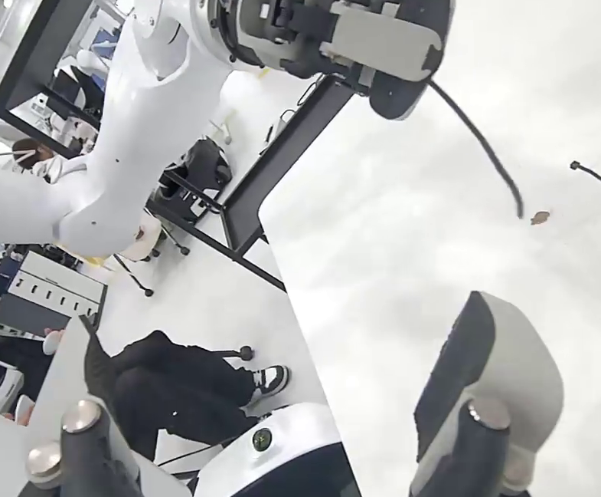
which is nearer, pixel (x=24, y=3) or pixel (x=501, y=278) pixel (x=501, y=278)
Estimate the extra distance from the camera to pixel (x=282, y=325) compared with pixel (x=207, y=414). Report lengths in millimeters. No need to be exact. 330
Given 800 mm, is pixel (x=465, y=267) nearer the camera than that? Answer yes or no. yes
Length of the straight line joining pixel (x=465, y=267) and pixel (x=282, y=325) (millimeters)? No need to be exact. 1016
